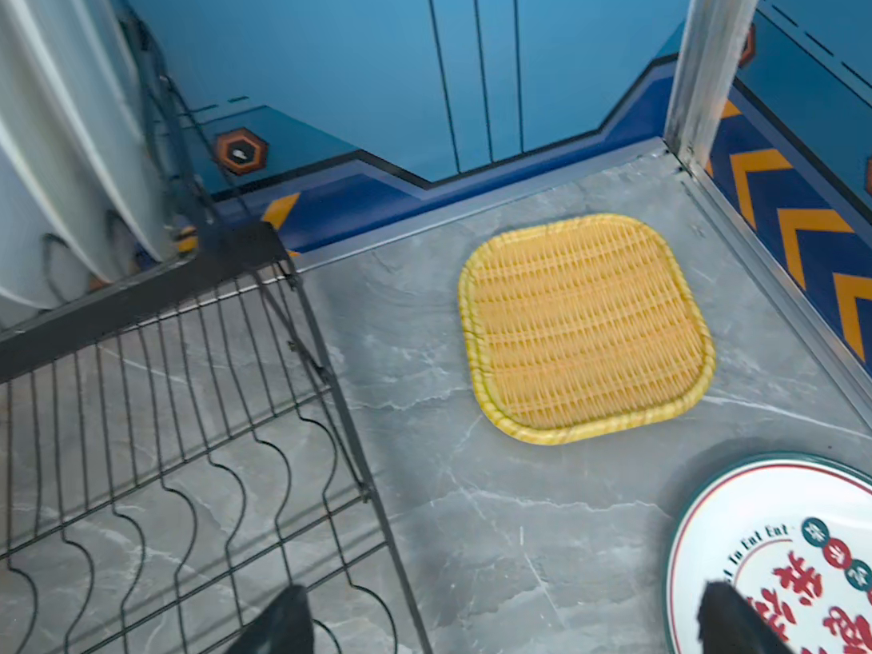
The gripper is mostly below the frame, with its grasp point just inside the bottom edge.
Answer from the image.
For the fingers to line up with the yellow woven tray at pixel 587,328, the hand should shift 66 mm to the right.
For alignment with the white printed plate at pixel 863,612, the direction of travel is right.
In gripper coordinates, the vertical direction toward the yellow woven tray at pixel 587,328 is down.
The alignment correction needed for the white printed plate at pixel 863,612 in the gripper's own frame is 232 mm to the right and 238 mm down.
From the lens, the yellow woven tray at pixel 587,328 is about 477 mm away.
